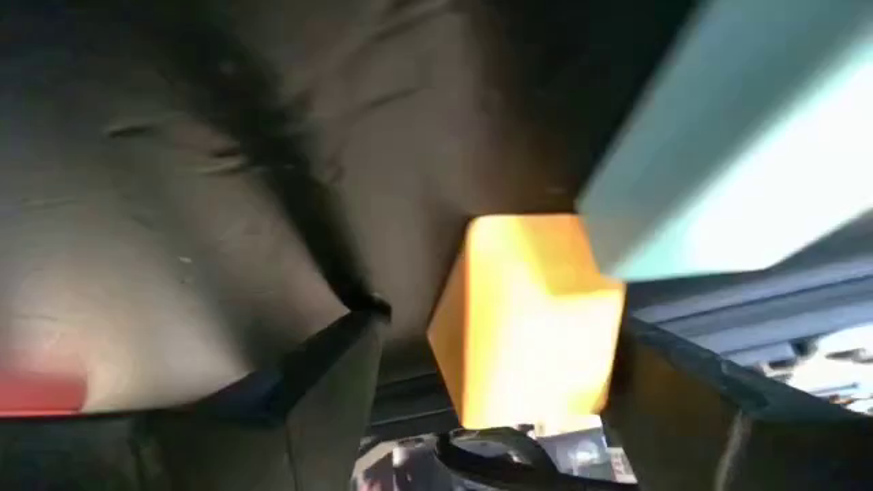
- Say whether the mint block near x=737, y=164 is left of the gripper. (yes/no)
= no
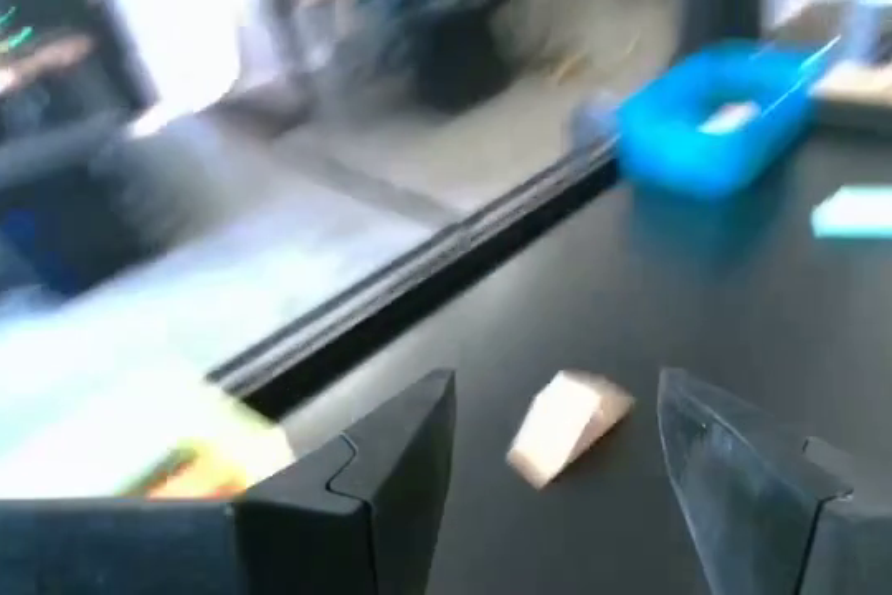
- Say whether the tan wedge is left of the gripper. (yes/no)
= no
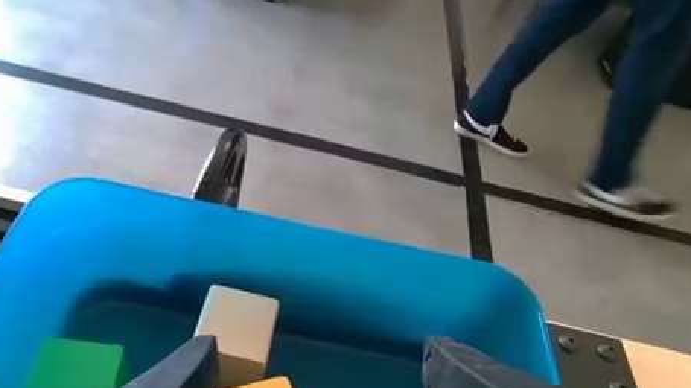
- Say whether the blue bin near x=89, y=222 is left of the gripper. (yes/no)
= yes
